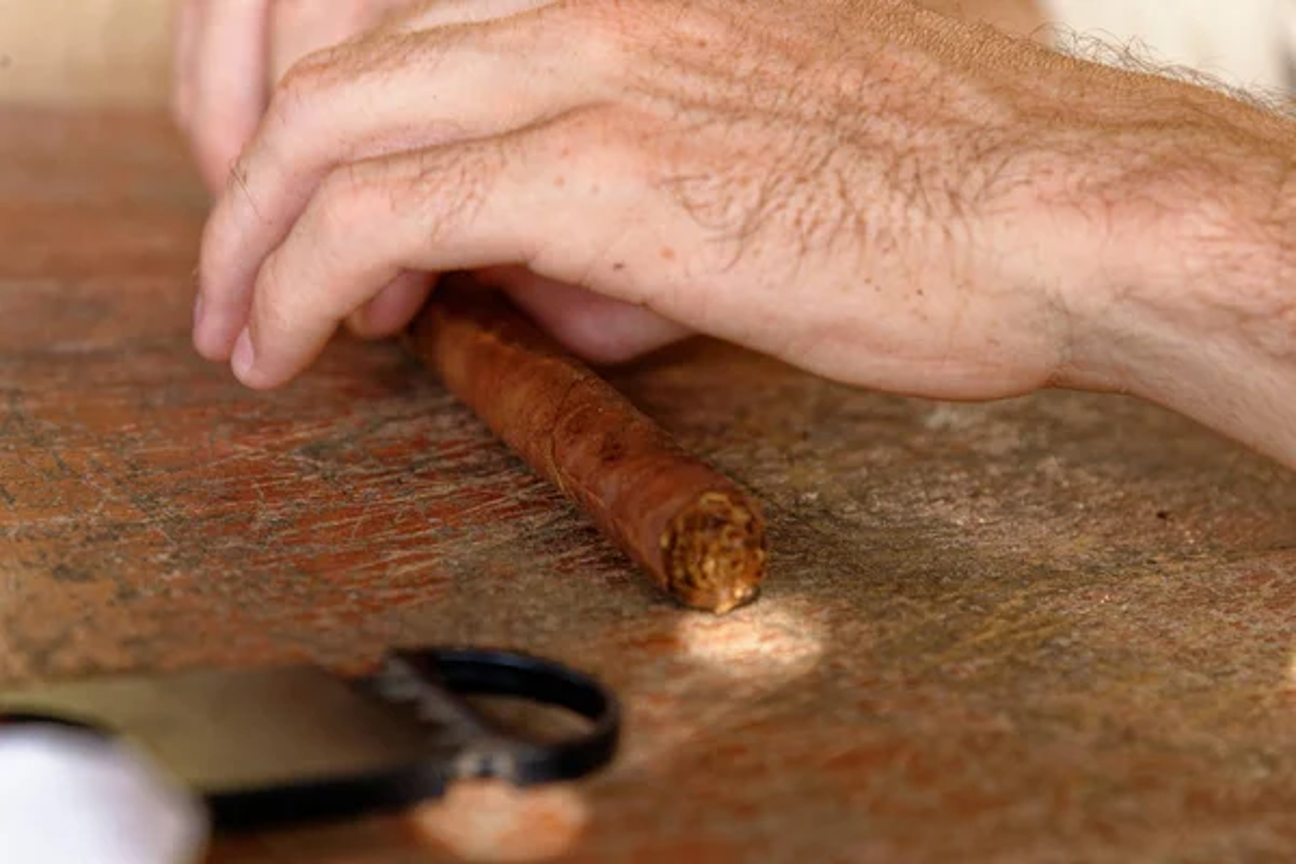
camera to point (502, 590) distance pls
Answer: approximately 39.7 centimeters
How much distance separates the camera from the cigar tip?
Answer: approximately 39.1 centimeters
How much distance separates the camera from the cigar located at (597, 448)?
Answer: approximately 42.0 centimeters
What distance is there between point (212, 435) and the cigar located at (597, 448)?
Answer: approximately 8.7 centimeters
